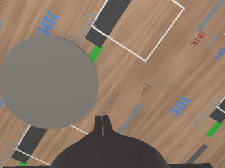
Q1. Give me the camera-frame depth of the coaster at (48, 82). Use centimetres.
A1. Around 21.7 cm.

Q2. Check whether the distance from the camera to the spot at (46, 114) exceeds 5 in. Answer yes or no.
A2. yes

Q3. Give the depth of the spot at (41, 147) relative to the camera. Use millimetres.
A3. Approximately 248 mm.

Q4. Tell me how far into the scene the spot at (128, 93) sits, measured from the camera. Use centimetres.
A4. It's 23.5 cm away.

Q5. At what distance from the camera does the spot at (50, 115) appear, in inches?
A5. Approximately 9.1 in.

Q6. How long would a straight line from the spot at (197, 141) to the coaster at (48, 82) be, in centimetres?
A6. Estimated: 18.8 cm.

